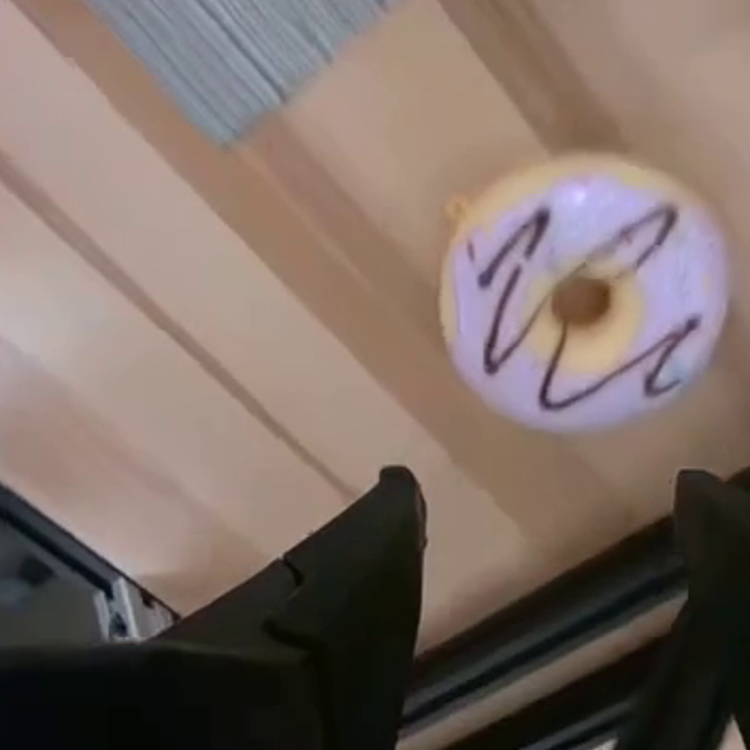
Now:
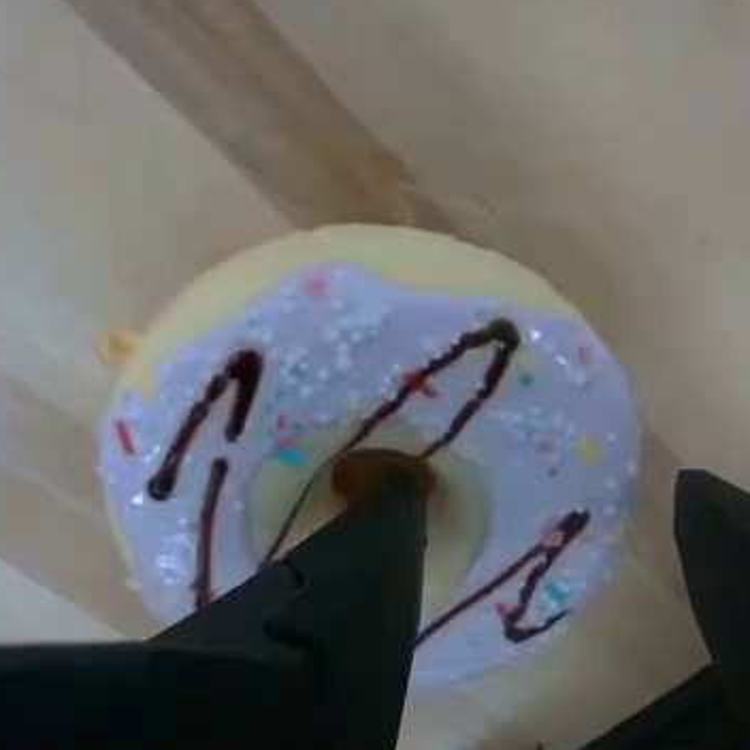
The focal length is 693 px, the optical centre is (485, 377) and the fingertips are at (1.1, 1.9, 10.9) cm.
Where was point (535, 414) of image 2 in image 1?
[682, 258]
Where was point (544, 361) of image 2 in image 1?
[689, 228]
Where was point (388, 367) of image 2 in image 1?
[612, 224]
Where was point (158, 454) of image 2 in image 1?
[487, 262]
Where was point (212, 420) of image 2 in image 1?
[518, 246]
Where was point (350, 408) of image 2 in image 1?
[588, 245]
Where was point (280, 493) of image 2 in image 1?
[541, 291]
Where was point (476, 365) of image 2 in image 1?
[653, 228]
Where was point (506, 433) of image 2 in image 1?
[664, 267]
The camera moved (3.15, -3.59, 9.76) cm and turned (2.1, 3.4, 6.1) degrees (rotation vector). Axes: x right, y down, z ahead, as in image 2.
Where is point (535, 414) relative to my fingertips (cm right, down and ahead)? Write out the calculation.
Match in image 1: (682, 258)
Lens distortion: small
With the camera's turn undone = (682, 258) rotated by (-2.1, -3.4, -6.1) degrees = (625, 268)
Disparity in y = 268 - 414 = -146 px
Pixels from centre = 268 - 377 = -109 px
Depth = (focal length × move down - pixels from centre × move ahead) / disparity = (693 × (-3.59) - (-109) × 9.76) / (-146) = (-2487.87 - (-1063.84)) / (-146) = -1424.03 / (-146) = 9.8 cm
Right of the camera = (x - centre x) × depth / focal length = (535 - 485) × 9.8 / 693 = 0.7 cm
Down from the camera = (y - centre y) × depth / focal length = (414 - 377) × 9.8 / 693 = 0.5 cm
Offset = (right, down, depth) - fingertips = (0.7, 0.5, 9.8) - (1.1, 1.9, 10.9) = (-0.4, -1.4, -1.1) cm
Would closing now pinch that exact spot? maybe
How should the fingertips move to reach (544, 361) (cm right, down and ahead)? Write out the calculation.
Match in image 1: (689, 228)
Lens distortion: small
With the camera's turn undone = (689, 228) rotated by (-2.1, -3.4, -6.1) degrees = (629, 238)
Disparity in y = 238 - 361 = -123 px
Pixels from centre = 238 - 377 = -139 px
Depth = (focal length × move down - pixels from centre × move ahead) / disparity = (693 × (-3.59) - (-139) × 9.76) / (-123) = (-2487.87 - (-1356.64)) / (-123) = -1131.23 / (-123) = 9.2 cm
Right of the camera = (x - centre x) × depth / focal length = (544 - 485) × 9.2 / 693 = 0.8 cm
Down from the camera = (y - centre y) × depth / focal length = (361 - 377) × 9.2 / 693 = -0.2 cm
Offset = (right, down, depth) - fingertips = (0.8, -0.2, 9.2) - (1.1, 1.9, 10.9) = (-0.3, -2.1, -1.7) cm
Would closing now pinch that exact spot? no
